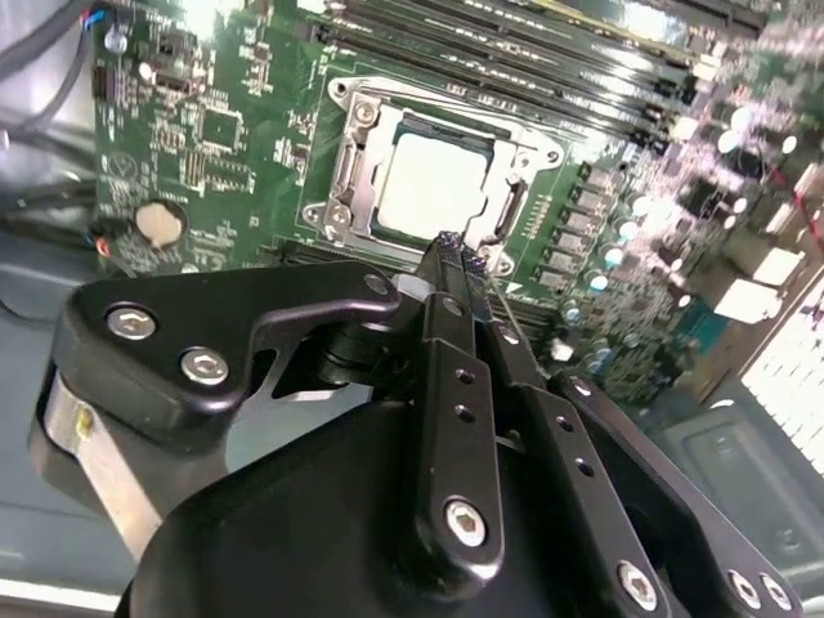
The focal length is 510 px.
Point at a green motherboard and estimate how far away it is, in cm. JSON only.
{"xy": [601, 144], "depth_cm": 21.7}
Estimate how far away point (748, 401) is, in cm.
23.0
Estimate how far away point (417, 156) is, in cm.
21.2
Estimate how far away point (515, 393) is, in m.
0.101
